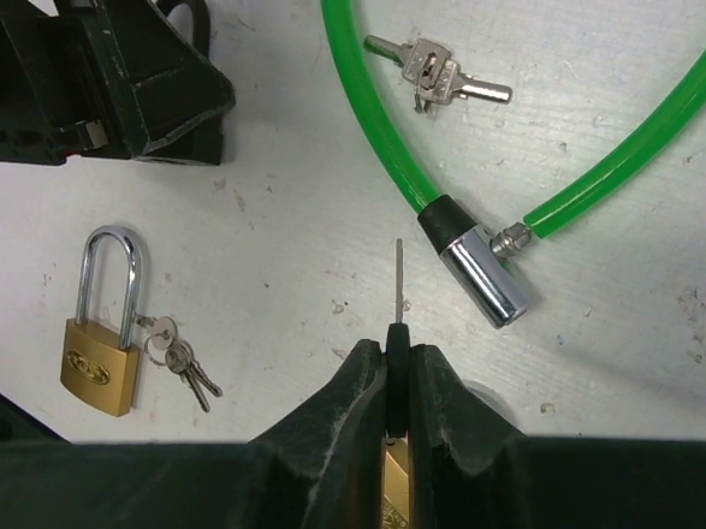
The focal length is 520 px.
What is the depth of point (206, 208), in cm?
28.8
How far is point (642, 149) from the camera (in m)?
0.19
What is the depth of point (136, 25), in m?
0.21
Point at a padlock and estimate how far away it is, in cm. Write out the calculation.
Position in the image: (101, 354)
Endpoints: (94, 407), (117, 226)
Size in pixels = sqrt((117 - 94)**2 + (407 - 226)**2) = 182 px
True size ~ 11.6 cm
Distance = focal length * true size / size in pixels = 520 * 11.6 / 182 = 33.1 cm
